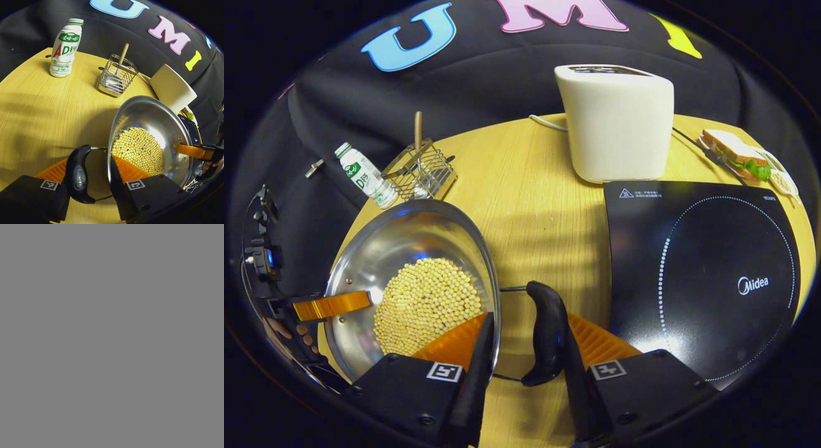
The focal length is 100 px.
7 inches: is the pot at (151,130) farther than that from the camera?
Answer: Yes
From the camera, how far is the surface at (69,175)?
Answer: Approximately 2.8 inches
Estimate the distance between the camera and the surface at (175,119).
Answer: Approximately 9.4 inches
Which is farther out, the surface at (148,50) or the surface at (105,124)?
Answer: The surface at (148,50)
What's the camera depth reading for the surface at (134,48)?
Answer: Approximately 19.1 inches
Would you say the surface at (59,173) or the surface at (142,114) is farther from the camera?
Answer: The surface at (142,114)
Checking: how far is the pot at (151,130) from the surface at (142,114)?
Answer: Approximately 2.4 inches
